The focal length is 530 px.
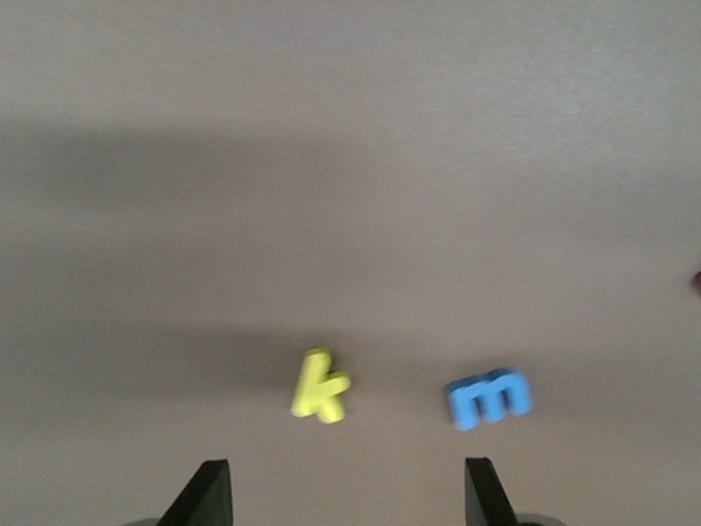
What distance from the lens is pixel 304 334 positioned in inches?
10.04

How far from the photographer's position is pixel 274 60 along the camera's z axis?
0.731ft

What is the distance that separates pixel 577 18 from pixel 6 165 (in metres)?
0.250

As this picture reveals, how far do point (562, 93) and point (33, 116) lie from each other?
225 mm

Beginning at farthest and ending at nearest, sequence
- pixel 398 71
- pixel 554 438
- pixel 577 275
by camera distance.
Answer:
pixel 554 438 > pixel 577 275 > pixel 398 71

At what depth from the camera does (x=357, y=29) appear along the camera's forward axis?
0.220 meters

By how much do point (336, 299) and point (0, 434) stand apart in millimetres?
180

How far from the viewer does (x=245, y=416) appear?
0.266m

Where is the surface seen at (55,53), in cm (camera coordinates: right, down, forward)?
(-11.9, -8.4, 22.2)

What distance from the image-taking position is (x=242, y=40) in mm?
221

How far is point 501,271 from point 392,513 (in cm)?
14.5

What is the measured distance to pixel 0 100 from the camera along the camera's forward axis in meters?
0.227

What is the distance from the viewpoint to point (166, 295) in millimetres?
249

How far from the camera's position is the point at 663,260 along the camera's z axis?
247 millimetres

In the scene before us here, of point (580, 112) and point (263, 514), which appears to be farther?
point (263, 514)

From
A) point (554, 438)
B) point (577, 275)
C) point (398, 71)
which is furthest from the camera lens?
point (554, 438)

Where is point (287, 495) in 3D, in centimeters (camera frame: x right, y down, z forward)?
(-3.3, 12.4, 27.7)

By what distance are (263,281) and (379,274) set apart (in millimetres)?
54

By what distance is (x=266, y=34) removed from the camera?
0.220 m

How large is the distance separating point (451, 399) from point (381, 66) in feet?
0.525

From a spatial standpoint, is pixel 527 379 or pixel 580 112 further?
pixel 527 379

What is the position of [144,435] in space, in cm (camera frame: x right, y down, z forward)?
(-10.3, 8.7, 26.8)

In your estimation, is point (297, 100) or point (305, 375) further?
point (305, 375)
